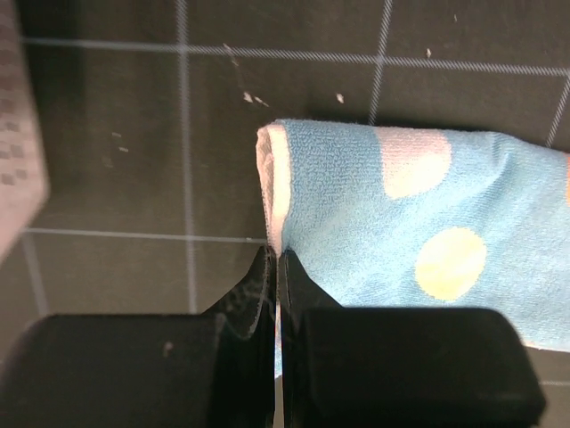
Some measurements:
Find the depth of the spot at pixel (269, 36). In millimetres, please. Answer in JSON.
Answer: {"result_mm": 180}
In this image, is the spotted towel at pixel (401, 223) over 90 mm away from the camera? Answer in JSON.
Answer: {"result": true}
Are the camera and the spot at pixel (232, 204) separated by more than 100 mm? Answer in JSON.
Answer: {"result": true}
Nearer to camera: the spot at pixel (212, 156), or the spot at pixel (540, 409)? Answer in JSON.
Answer: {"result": "spot at pixel (540, 409)"}
